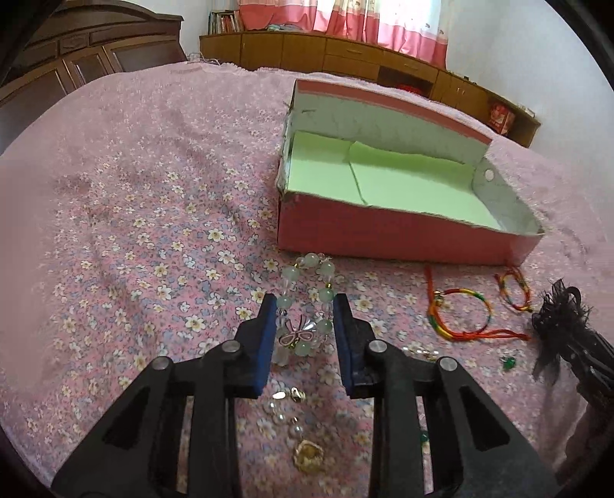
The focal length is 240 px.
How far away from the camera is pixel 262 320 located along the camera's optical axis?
3.70 inches

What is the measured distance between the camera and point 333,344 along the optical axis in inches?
4.82

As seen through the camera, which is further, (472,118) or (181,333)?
(472,118)

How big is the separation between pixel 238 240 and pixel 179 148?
0.541ft

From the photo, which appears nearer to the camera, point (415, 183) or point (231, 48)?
point (415, 183)

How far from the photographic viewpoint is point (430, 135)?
0.236 metres

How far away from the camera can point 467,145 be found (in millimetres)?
236

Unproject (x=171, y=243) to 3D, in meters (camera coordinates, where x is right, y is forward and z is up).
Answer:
(-0.092, 0.148, 0.001)

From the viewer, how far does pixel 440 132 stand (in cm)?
23.1

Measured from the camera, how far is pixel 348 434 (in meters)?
0.090

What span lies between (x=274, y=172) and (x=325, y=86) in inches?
4.22

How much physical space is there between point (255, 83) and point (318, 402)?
55.7 centimetres

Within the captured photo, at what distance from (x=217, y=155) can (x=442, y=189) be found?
0.852ft

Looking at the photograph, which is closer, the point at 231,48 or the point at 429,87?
the point at 231,48

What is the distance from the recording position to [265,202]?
0.584 feet

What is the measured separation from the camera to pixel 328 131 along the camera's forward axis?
24.3cm

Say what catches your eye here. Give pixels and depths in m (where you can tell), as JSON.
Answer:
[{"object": "pale green bead bracelet", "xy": [307, 303]}, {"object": "pink box", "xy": [384, 234], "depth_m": 0.139}]

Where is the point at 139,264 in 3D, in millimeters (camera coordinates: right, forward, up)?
(-110, 131, -13)
